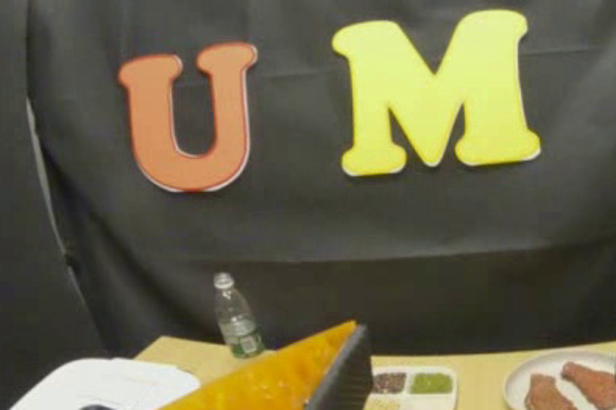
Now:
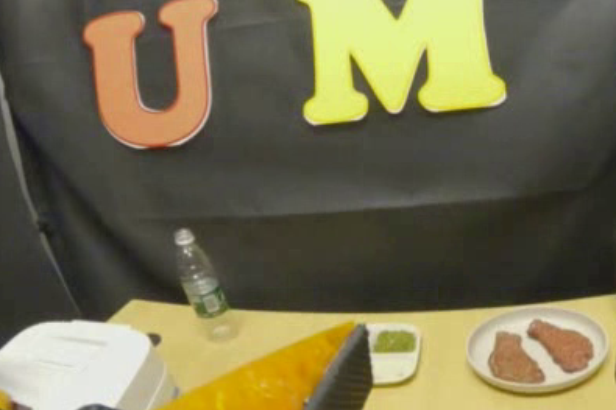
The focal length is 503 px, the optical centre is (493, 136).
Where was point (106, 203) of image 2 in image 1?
[140, 243]
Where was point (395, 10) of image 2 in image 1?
[433, 65]
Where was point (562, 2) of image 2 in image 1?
[594, 58]
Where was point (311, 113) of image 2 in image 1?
[349, 164]
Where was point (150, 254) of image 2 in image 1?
[184, 295]
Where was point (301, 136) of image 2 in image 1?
[339, 185]
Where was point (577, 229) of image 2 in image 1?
[609, 277]
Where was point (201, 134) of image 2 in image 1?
[239, 181]
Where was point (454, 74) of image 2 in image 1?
[490, 128]
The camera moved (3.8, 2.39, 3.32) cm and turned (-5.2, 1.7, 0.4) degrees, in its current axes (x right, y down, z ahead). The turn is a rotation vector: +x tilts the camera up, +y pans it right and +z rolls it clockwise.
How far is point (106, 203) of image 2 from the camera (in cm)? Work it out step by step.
In image 1: (140, 243)
Lens distortion: too large to triangulate
Depth by eye ≈ 81.4 cm
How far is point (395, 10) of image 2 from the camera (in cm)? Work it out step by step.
In image 1: (433, 65)
Lens distortion: too large to triangulate
Depth by eye ≈ 87.5 cm
